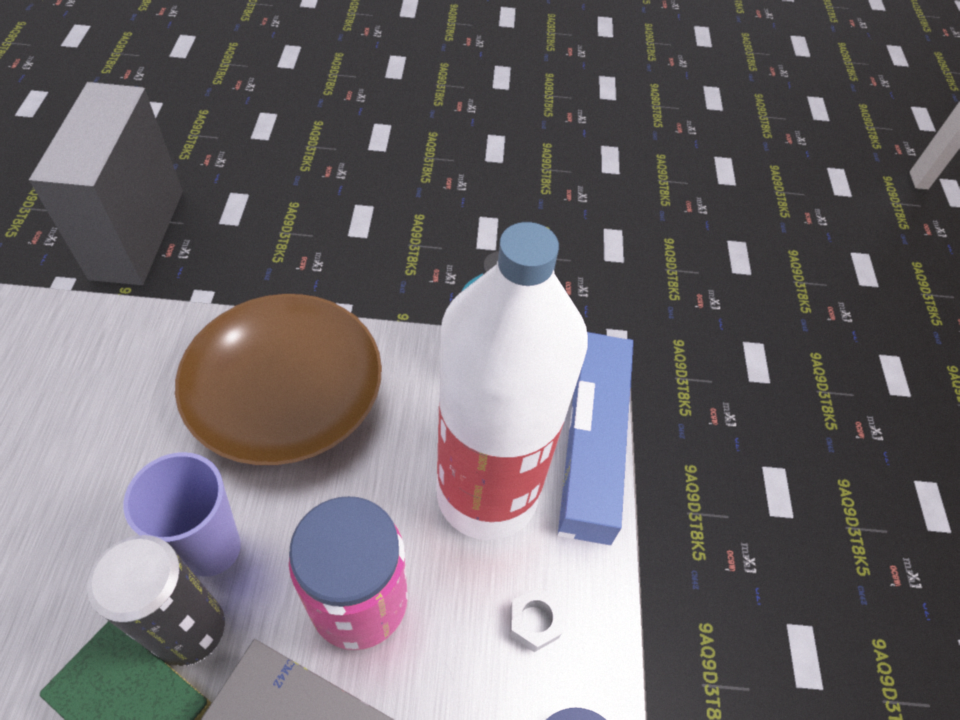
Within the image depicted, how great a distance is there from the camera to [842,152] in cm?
226.0

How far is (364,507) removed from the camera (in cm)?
48.8

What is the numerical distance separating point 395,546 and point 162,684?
201 millimetres

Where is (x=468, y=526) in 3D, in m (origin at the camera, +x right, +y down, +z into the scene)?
(-0.009, 0.134, 0.594)

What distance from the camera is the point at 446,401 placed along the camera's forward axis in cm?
46.9

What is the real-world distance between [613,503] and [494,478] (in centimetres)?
13.1

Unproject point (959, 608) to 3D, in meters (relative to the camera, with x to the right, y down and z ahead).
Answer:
(0.970, 0.503, 1.490)

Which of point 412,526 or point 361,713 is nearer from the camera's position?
point 361,713

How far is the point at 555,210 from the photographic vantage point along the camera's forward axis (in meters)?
2.047

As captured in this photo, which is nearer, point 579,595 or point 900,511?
point 579,595

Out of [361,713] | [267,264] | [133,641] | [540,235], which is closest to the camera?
[540,235]

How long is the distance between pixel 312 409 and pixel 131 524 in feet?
0.661

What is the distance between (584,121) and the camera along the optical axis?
226.8 centimetres

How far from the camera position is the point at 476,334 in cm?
40.9

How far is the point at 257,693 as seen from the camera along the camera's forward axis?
1.601 ft

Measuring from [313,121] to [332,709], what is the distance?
1.989 m

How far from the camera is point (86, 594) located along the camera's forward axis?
0.567 m
